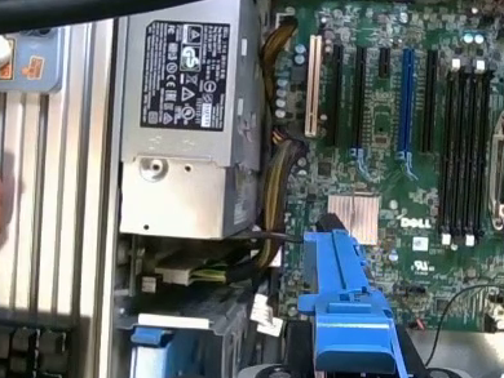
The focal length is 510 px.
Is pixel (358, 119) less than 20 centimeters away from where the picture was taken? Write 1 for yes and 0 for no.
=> 0
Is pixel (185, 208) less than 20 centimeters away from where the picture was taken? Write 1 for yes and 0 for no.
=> 0
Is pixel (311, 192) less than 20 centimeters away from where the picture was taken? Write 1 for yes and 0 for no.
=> 0
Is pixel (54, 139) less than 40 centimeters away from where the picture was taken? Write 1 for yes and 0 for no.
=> 0
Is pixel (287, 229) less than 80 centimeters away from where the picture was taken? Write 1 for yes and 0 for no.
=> 1
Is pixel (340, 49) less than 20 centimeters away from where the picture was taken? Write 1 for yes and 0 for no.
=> 0
